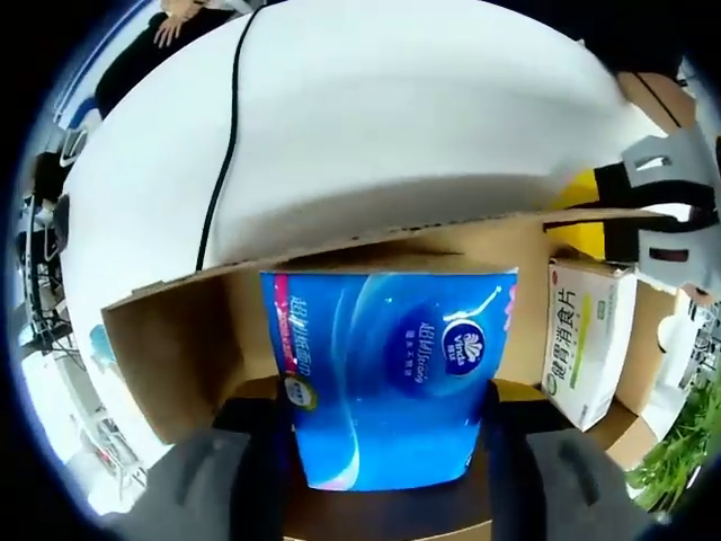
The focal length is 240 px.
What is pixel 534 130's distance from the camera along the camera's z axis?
0.421ft

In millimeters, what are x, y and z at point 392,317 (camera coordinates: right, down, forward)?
(5, 14, 77)

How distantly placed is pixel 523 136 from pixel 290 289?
183mm

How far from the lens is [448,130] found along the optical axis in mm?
128

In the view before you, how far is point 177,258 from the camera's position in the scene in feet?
0.432

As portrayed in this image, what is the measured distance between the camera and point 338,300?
0.252ft

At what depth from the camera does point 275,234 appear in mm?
134

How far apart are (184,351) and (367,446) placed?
0.102 m

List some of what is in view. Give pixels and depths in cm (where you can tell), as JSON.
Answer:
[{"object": "pack", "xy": [389, 361], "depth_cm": 7.9}, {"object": "box wall", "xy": [169, 338]}]

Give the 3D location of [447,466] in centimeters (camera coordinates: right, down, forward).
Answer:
(3.6, 9.7, 8.6)

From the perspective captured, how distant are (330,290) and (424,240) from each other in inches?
2.77

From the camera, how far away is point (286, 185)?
0.425 feet

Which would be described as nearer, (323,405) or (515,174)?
(323,405)

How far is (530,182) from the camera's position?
13.4cm

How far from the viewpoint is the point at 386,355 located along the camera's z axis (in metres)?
0.078

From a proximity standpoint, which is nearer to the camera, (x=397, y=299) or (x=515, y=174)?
(x=397, y=299)

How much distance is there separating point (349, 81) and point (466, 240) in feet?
0.429

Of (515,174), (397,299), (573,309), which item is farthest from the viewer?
(515,174)
